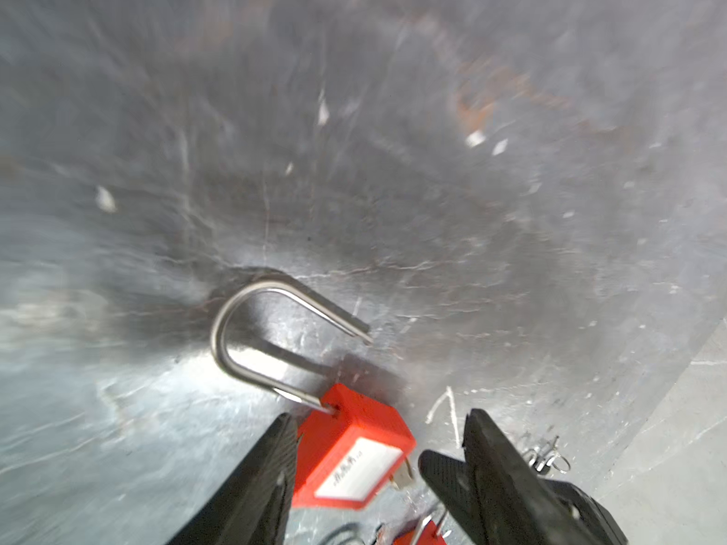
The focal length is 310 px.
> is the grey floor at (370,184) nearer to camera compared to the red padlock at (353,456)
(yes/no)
yes
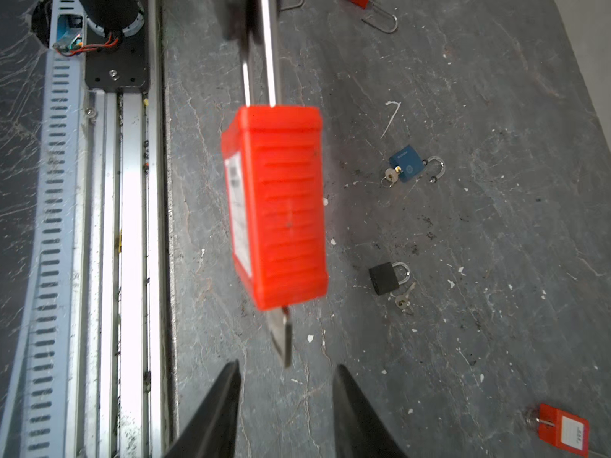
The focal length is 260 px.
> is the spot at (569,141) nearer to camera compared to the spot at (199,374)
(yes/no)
no
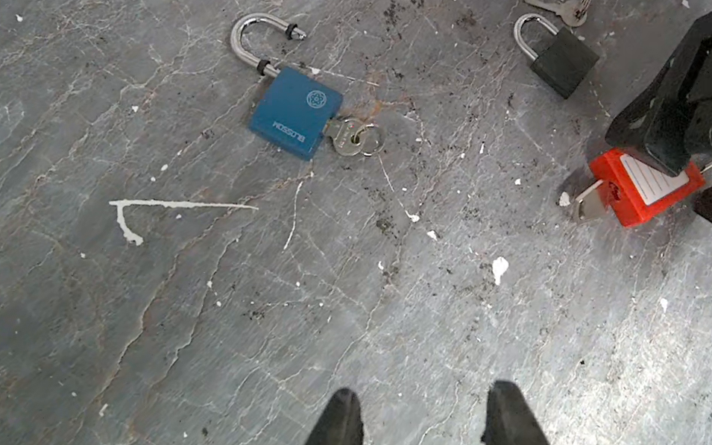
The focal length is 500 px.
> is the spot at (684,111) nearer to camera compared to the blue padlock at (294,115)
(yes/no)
yes
